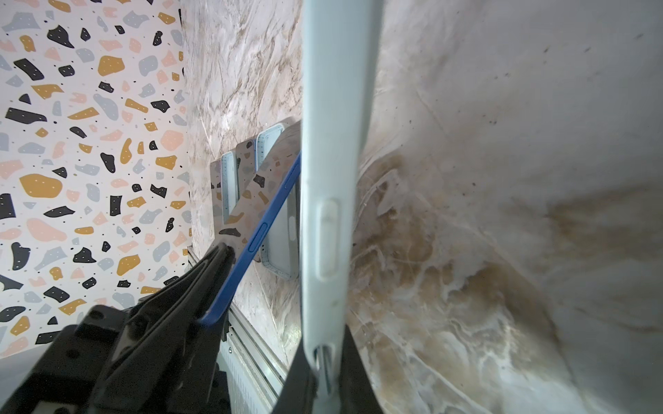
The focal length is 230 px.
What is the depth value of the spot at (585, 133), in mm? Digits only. 83
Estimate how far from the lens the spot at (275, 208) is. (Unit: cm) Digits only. 14.3
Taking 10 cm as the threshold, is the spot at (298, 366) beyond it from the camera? No.
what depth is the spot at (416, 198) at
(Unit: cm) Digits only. 13.3
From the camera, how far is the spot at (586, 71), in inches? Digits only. 3.2
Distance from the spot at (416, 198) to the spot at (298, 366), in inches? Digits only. 3.9
